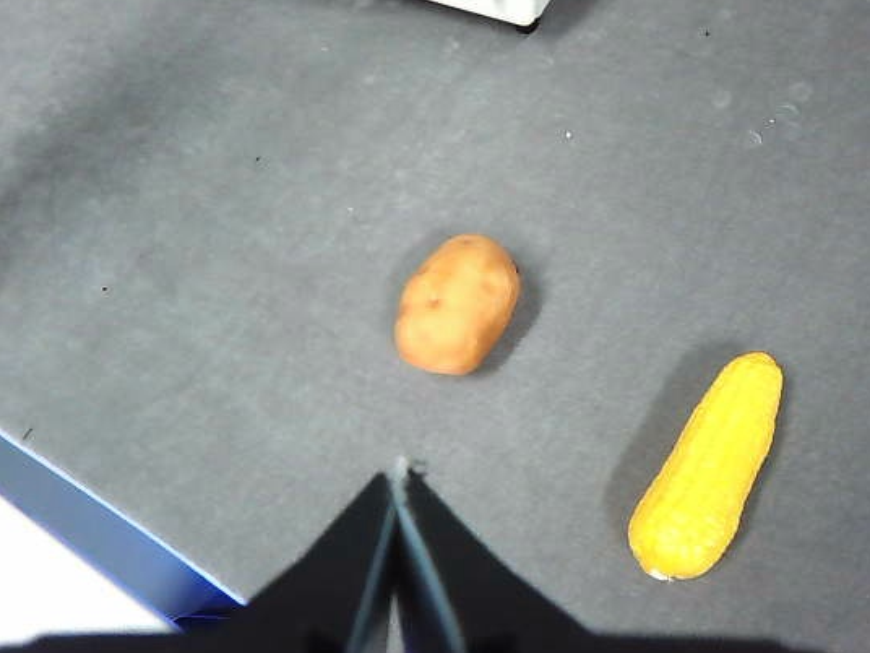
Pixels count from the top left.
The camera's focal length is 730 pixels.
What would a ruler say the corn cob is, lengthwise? 5.2 inches
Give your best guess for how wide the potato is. 2.5 inches
